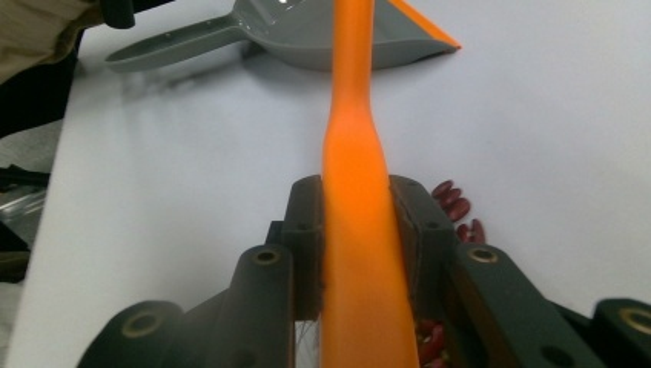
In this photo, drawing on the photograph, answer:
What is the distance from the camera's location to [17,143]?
133.2cm

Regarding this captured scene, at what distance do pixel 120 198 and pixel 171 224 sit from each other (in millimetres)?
49

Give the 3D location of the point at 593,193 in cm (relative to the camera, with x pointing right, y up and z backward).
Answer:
(13.0, -0.5, -16.0)

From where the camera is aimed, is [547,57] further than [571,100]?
Yes

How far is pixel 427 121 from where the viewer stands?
209 millimetres

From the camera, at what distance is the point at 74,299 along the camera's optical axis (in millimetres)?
174

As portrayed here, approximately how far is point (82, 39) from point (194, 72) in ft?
0.666

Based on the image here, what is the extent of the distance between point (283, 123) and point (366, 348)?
0.604 feet

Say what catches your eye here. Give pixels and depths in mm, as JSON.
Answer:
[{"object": "orange handle", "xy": [353, 144], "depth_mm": 93}]

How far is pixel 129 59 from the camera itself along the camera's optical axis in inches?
9.74

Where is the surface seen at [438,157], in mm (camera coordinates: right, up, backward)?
(65, 15, -190)

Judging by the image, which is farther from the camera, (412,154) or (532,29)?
(532,29)

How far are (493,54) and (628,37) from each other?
8.5 centimetres

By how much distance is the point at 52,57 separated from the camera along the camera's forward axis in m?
0.292

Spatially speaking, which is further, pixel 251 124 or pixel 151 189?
pixel 251 124

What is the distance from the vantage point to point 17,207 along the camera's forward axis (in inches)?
45.91

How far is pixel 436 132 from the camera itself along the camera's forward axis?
0.202 meters

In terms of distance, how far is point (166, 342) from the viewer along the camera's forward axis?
0.052m
